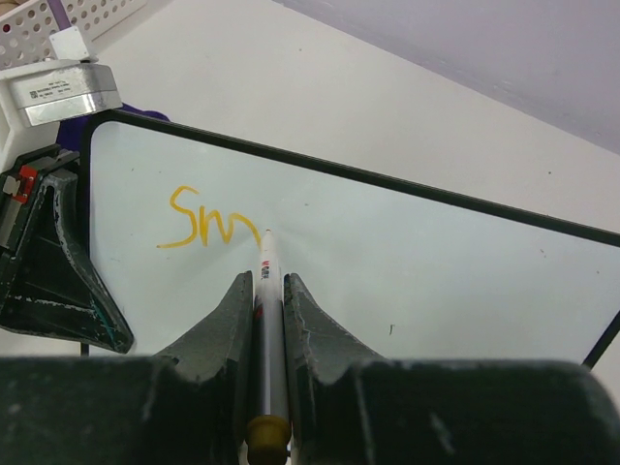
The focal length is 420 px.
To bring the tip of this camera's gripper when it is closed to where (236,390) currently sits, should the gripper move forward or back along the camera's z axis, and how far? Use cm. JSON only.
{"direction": "back", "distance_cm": 7.7}

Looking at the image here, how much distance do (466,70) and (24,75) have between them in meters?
0.52

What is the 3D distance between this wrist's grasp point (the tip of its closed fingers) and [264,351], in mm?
50

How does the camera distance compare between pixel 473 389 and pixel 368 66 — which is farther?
pixel 368 66

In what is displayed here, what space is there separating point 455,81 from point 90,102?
1.596 ft

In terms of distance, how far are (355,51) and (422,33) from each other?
87mm

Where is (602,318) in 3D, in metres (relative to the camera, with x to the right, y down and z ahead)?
(0.153, 0.045, 0.233)

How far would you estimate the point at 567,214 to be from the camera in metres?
0.48

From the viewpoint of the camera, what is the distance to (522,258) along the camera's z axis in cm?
22.8

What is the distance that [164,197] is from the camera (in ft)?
0.75

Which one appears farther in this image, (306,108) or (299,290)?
(306,108)

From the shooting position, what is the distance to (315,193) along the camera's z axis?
0.730 feet

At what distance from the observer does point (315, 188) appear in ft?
0.73

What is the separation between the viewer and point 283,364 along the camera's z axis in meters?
0.10

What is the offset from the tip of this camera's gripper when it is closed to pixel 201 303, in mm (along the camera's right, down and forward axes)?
(-52, 26, 101)

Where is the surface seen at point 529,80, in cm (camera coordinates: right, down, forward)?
(26.9, -18.7, 54.0)

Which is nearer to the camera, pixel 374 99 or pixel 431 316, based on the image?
pixel 431 316

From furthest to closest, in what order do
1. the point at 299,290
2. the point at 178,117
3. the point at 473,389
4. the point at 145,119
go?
1. the point at 178,117
2. the point at 145,119
3. the point at 299,290
4. the point at 473,389

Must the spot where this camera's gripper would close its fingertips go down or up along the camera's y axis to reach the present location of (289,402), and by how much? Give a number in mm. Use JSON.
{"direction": "down", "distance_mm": 18}

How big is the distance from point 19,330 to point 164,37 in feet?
1.35

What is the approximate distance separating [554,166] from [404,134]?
0.18 meters

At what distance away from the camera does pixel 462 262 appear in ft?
0.75

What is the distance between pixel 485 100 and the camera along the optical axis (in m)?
0.55

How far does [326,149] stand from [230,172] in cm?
26.3

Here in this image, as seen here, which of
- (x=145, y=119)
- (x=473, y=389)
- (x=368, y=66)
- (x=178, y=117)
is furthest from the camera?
(x=368, y=66)

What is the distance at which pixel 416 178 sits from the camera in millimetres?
473

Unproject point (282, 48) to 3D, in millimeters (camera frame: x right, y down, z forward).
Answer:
(-37, -238, 540)
